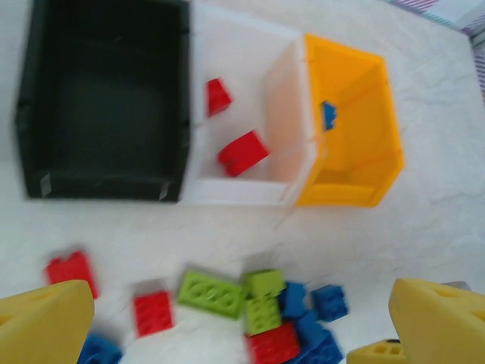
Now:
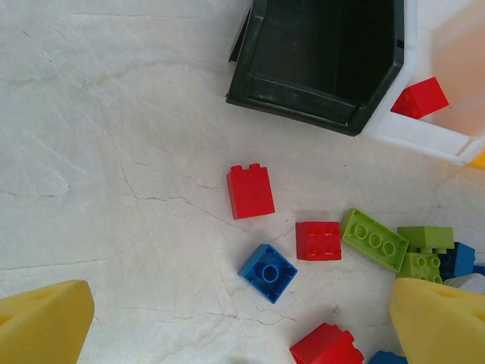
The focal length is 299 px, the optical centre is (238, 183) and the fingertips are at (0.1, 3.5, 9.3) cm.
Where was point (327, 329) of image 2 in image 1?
out of view
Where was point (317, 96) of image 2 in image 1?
[120, 181]
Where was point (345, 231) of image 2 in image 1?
[181, 294]
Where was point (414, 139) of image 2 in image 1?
[236, 197]
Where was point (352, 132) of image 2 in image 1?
[172, 202]
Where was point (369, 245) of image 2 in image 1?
[207, 302]
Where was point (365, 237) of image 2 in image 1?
[202, 295]
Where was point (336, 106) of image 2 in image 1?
[143, 186]
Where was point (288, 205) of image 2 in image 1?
[121, 281]
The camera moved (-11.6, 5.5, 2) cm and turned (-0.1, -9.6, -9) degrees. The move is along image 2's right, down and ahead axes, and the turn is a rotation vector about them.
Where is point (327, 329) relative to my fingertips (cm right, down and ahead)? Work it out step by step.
In image 1: out of view, so can't triangulate
Depth by eye ≈ 23.9 cm
Right of the camera ≈ 7.3 cm
Down from the camera ≈ 11.8 cm
Offset = (right, down, depth) − fingertips = (7.3, 11.8, 23.9) − (0.1, 3.5, 9.3) = (7.2, 8.3, 14.6) cm
Between the fingers? no
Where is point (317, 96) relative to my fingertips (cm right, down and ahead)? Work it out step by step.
In image 1: (120, 181)
Lens distortion: small
Without the rotation = (120, 181) rotated by (0.1, 9.6, 9) degrees = (176, 167)
Shift in x = 176 − 317 = -141 px
Pixels from centre = 176 − 238 = -62 px
Depth = (focal length × move right − pixels from centre × move ahead) ÷ shift = (299 × (-11.6) − (-62) × 2) ÷ (-141) = (-3468.4 − (-124)) ÷ (-141) = -3344.4 ÷ (-141) = 23.7 cm
Right of the camera = (x − centre x) × depth ÷ focal length = (317 − 238) × 23.7 ÷ 299 = 6.3 cm
Down from the camera = (y − centre y) × depth ÷ focal length = (96 − 183) × 23.7 ÷ 299 = -6.9 cm
Offset = (right, down, depth) − fingertips = (6.3, -6.9, 23.7) − (0.1, 3.5, 9.3) = (6.2, -10.4, 14.4) cm
Between the fingers? no
